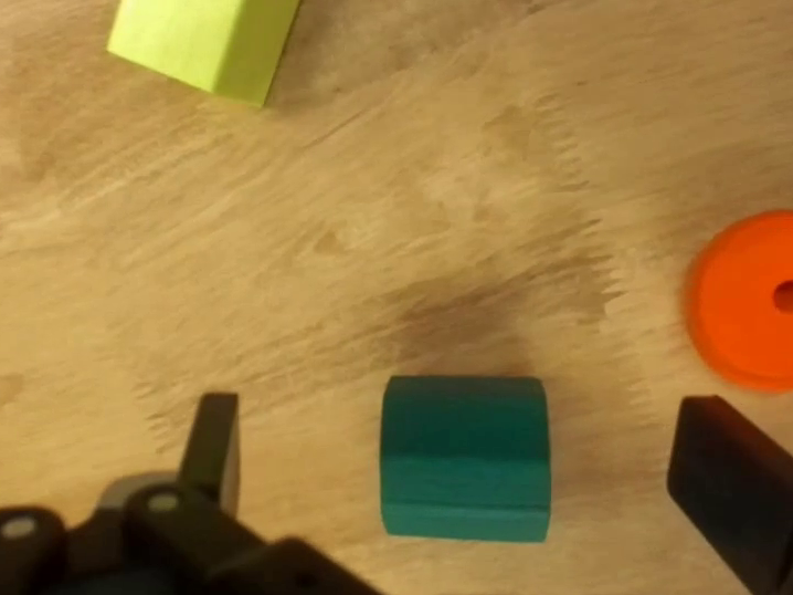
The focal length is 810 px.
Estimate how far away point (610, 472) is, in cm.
21.3
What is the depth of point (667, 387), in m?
0.206
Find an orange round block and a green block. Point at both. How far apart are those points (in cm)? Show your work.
Orange round block: at (782, 282), depth ≈ 17.6 cm
Green block: at (463, 450), depth ≈ 18.2 cm
Offset across the image ≈ 7.8 cm
Depth offset = 18.2 - 17.6 = 0.6 cm
Total distance = √(offset across the image² + depth offset²) = √(7.8² + 0.6²) = 7.8 cm
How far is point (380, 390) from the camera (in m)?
0.222
